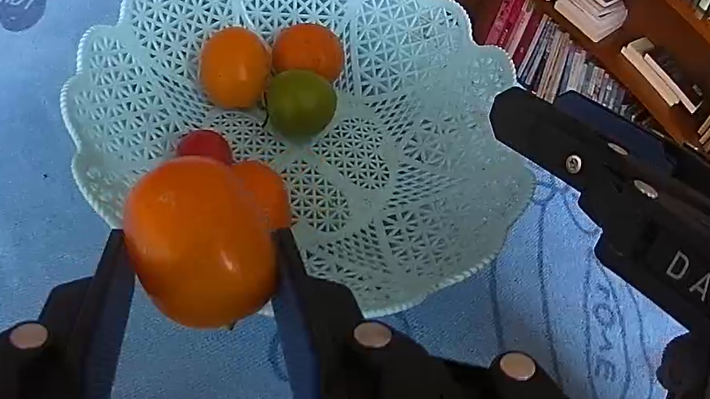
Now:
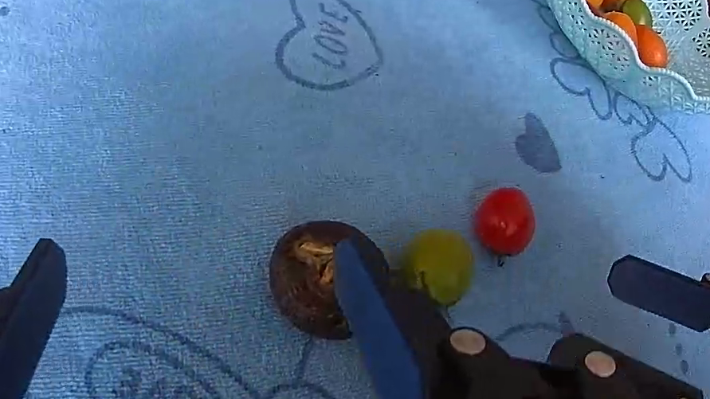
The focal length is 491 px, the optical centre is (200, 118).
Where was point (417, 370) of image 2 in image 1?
on the gripper
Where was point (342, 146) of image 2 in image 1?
out of view
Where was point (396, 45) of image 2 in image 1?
out of view
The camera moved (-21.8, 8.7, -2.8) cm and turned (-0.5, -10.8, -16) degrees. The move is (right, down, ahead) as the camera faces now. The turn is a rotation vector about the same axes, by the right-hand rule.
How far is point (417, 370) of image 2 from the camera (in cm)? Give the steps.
Same point in image 1: it moves with the camera, so can't triangulate
Depth by eye ≈ 6.8 cm
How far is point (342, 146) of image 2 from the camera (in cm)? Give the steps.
Same point in image 1: out of view, so can't triangulate
Depth by eye ≈ 20.2 cm
